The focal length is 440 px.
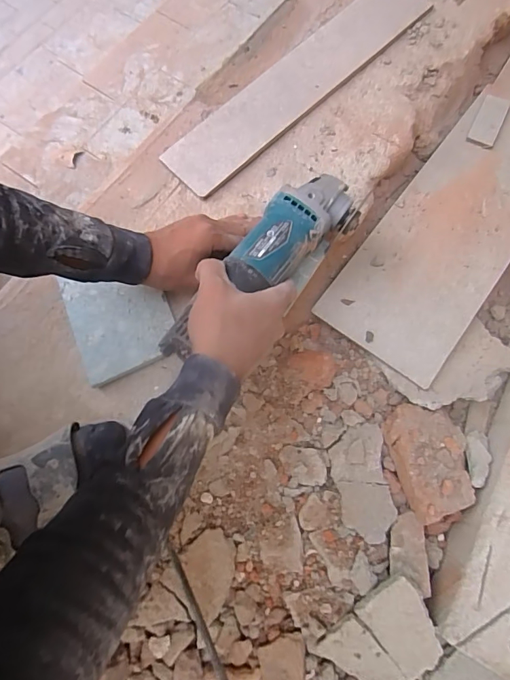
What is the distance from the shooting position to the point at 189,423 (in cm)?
30.1

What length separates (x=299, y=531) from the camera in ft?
1.54

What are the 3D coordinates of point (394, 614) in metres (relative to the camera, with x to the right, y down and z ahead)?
(0.130, 0.250, 0.424)

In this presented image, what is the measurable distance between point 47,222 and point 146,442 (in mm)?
193

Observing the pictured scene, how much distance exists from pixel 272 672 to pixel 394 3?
791mm

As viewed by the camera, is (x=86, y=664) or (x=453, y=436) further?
(x=453, y=436)

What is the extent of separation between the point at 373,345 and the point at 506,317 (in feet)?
0.63

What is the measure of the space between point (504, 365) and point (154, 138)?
0.50m

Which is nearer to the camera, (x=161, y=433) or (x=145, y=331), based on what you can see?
(x=161, y=433)

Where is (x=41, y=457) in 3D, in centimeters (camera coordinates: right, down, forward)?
(-18.3, 9.9, 41.1)

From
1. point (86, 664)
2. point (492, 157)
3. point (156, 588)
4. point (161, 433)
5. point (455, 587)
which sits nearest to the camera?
point (86, 664)

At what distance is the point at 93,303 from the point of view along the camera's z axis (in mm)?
482

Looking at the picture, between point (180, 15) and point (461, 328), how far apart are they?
2.548 ft

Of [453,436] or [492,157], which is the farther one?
[492,157]

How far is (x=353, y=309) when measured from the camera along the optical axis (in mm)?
498

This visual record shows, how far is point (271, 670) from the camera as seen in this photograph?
440 mm

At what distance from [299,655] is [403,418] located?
0.778 ft

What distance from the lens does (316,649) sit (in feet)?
1.44

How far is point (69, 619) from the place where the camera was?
0.25 m

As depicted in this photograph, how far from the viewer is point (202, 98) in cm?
53.6

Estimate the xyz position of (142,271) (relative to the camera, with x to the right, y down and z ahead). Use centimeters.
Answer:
(-10.3, -6.6, 41.0)

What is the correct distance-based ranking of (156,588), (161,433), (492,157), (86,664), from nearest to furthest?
(86,664) < (161,433) < (156,588) < (492,157)

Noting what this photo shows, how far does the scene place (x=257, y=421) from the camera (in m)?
0.50
